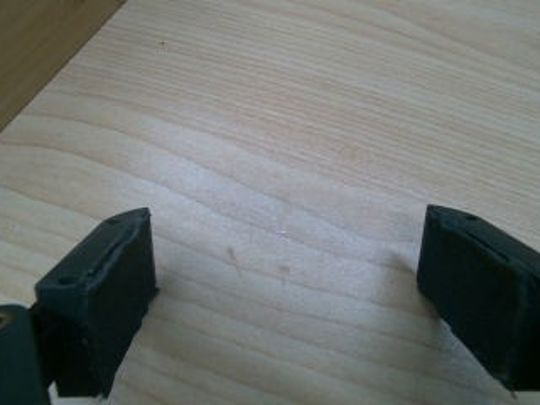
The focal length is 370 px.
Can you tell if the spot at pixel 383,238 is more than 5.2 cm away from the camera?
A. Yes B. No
A
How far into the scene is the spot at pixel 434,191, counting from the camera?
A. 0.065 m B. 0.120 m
B
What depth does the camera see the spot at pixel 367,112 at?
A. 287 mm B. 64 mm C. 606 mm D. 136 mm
D
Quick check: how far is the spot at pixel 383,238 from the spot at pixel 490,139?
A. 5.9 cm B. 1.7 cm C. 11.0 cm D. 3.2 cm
A
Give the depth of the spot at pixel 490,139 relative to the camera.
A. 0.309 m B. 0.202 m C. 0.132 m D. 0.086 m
C
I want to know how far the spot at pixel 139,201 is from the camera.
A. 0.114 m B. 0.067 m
A
